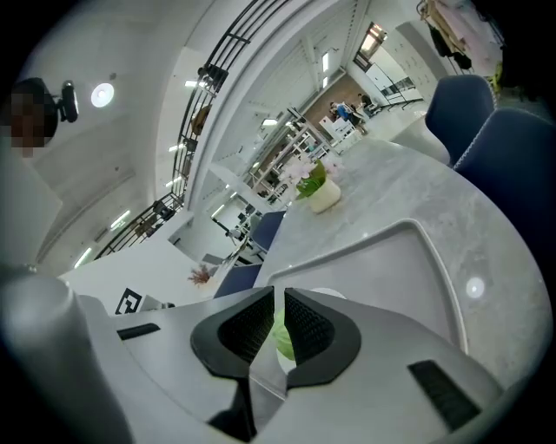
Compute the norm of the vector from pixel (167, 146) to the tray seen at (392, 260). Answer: I'd say 19.2 feet.
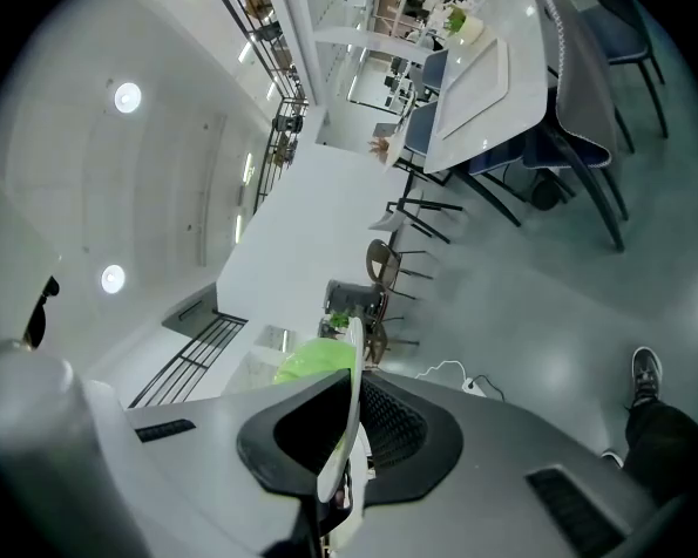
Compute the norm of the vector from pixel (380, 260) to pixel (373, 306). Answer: I'd say 3.4 feet.
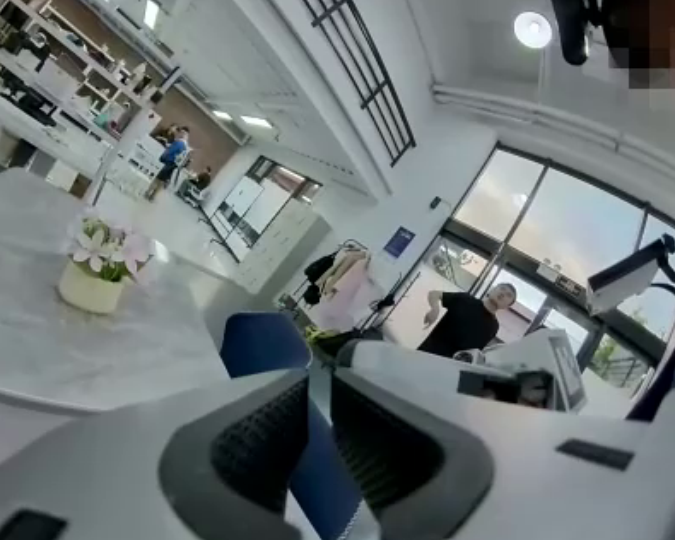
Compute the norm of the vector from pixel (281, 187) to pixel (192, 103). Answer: I'd say 9.5 feet.
